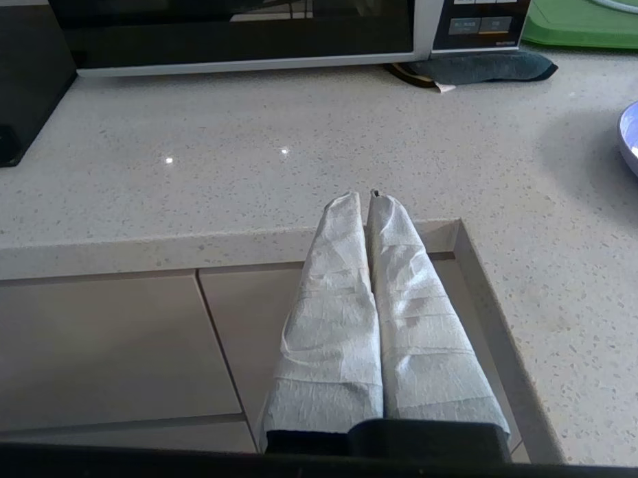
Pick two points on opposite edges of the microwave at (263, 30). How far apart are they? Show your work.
Physical size ≈ 48.4 cm
Edge pixels: (62, 30), (522, 30)
Size in pixels = 522 − 62 = 460 px
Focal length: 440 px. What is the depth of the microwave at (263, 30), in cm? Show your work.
Distance = focal length × physical size / size in pixels = 440 × 48.4 / 460 = 46.3 cm
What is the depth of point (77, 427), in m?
0.567
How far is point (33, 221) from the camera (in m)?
0.361
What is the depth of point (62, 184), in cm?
39.4
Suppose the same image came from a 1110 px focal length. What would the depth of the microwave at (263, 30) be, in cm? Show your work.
Distance = focal length × physical size / size in pixels = 1110 × 48.4 / 460 = 116.8 cm
